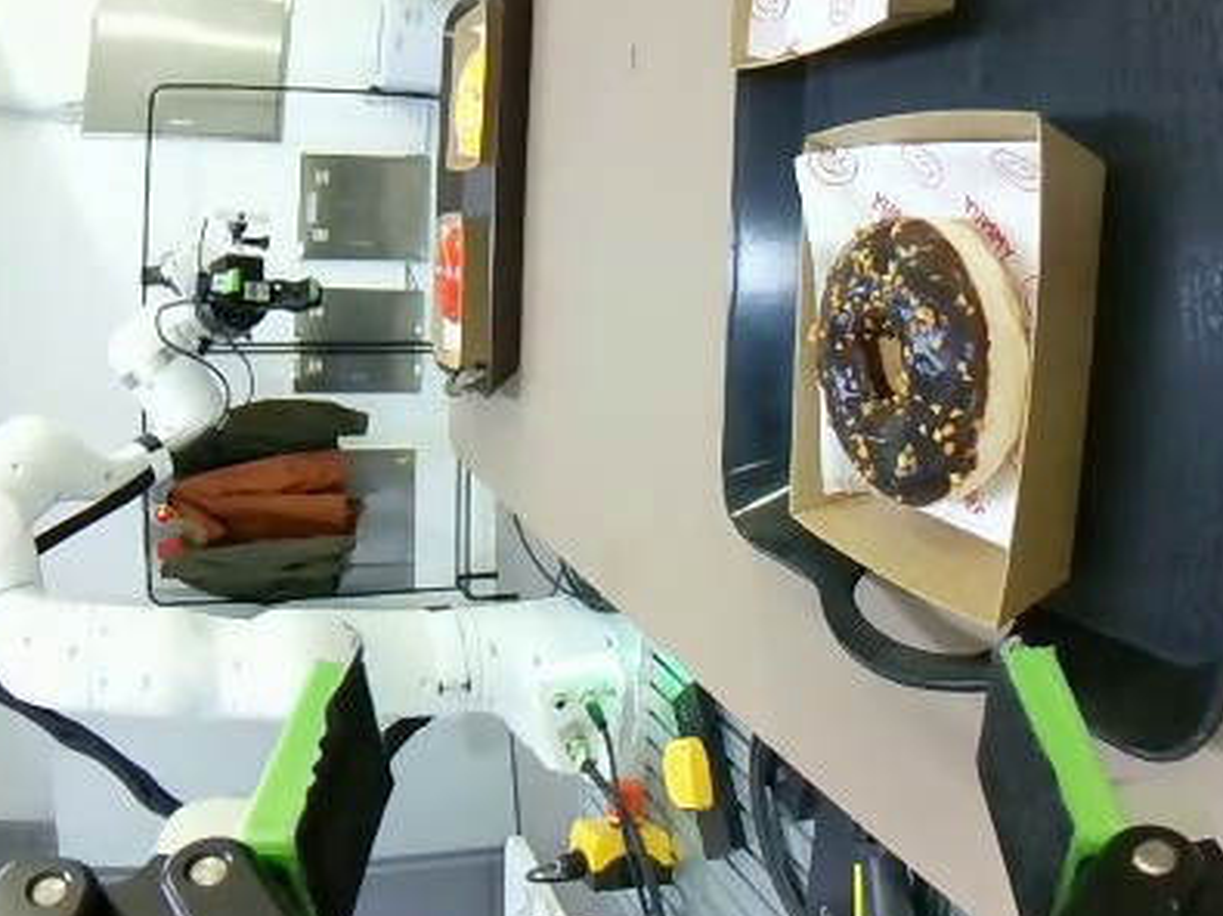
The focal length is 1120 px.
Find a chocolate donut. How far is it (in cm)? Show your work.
Pixel: (918, 332)
Endpoints: (888, 224), (956, 495)
Span in pixels = sqrt((956 - 888)^2 + (495 - 224)^2) = 279 px
Real span: about 8.9 cm
Distance from the camera = focal length * real span / span in pixels = 1120 * 8.9 / 279 = 35.7 cm
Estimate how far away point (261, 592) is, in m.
4.166
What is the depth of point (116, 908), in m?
0.091
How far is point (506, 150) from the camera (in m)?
0.924
